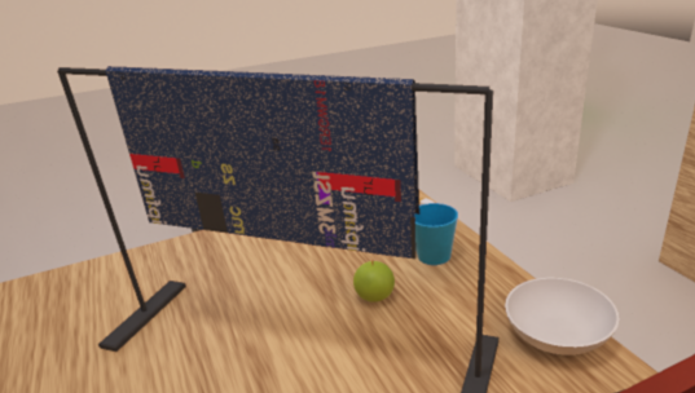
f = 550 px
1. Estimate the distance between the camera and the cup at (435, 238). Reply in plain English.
The camera depth at the cup at (435, 238) is 88.6 centimetres.
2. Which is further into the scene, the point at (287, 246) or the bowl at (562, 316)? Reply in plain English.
Of the pair the point at (287, 246) and the bowl at (562, 316), the one farther out is the point at (287, 246).
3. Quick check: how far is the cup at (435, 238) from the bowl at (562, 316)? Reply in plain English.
A string stretched from the cup at (435, 238) to the bowl at (562, 316) would measure 23.1 centimetres.
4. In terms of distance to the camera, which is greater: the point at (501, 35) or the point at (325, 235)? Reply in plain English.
Of the pair the point at (501, 35) and the point at (325, 235), the one farther out is the point at (501, 35).
